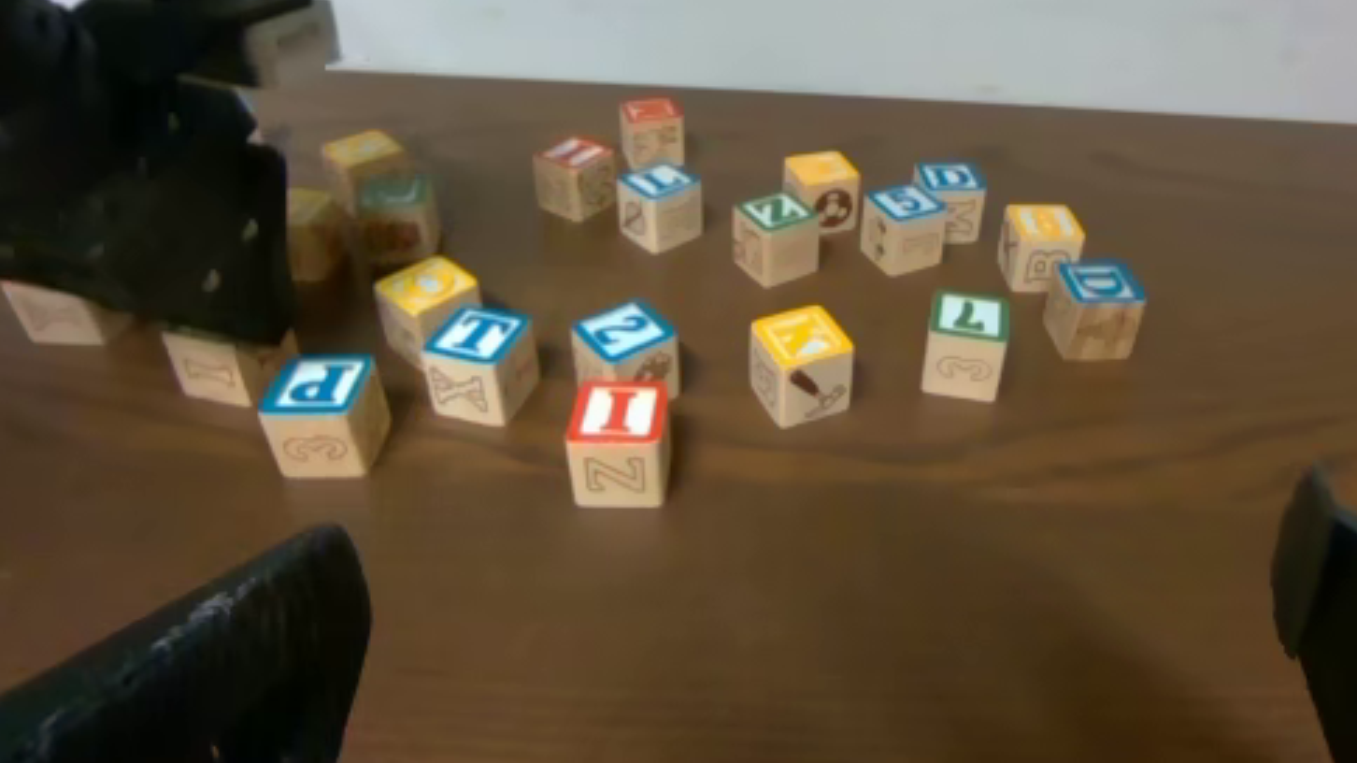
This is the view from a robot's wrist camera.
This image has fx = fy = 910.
Looking at the picture, what's the actual width of the pineapple-marked cube at pixel (660,192)?
=> 39 mm
Depth to the pineapple-marked cube at pixel (660,192), please.
=> 425 mm
